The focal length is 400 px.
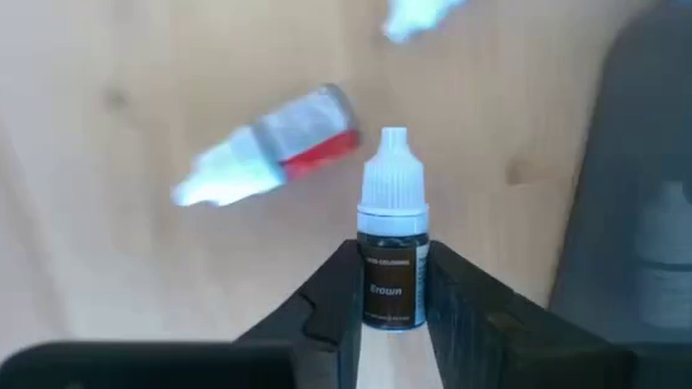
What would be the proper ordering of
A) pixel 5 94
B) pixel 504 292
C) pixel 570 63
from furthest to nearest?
pixel 570 63 → pixel 5 94 → pixel 504 292

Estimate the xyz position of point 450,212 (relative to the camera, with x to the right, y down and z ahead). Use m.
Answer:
(0.034, 0.006, 0.133)

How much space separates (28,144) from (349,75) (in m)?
0.09

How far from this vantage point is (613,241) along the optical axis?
148 millimetres

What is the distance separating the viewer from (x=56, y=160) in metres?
0.11

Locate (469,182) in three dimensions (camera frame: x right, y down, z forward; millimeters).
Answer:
(41, -4, 132)

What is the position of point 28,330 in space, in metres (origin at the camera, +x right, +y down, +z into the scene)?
(-0.090, 0.039, 0.114)

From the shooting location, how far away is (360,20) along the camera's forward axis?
4.53 inches

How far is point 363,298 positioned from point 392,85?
0.06 meters

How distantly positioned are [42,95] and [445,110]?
4.38 inches

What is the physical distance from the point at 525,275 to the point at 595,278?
0.099ft

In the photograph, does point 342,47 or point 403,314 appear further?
point 342,47

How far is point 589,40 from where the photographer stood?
0.13 meters

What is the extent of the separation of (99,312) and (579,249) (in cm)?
16.0

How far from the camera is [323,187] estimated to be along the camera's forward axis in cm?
12.3

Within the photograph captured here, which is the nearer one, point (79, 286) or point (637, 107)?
point (79, 286)

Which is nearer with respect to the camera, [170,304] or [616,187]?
[170,304]

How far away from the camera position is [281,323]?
0.06 m

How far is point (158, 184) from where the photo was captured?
11.3cm

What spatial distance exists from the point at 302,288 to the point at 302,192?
0.05m

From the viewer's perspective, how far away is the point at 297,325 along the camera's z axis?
6.3 cm

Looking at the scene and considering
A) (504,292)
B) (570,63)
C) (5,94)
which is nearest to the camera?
(504,292)

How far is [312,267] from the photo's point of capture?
0.13 metres
